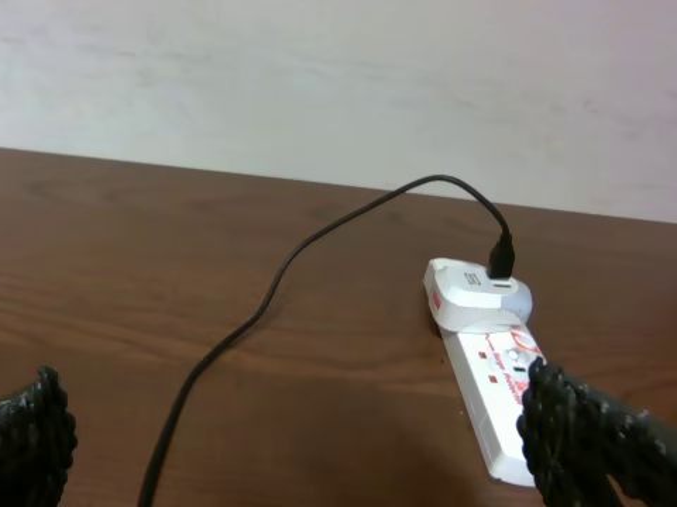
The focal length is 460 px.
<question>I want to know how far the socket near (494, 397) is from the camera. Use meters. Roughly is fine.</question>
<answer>About 0.30 metres</answer>
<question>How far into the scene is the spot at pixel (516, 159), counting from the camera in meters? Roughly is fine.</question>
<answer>About 0.61 metres</answer>
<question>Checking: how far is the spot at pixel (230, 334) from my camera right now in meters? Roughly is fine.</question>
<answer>About 0.34 metres</answer>
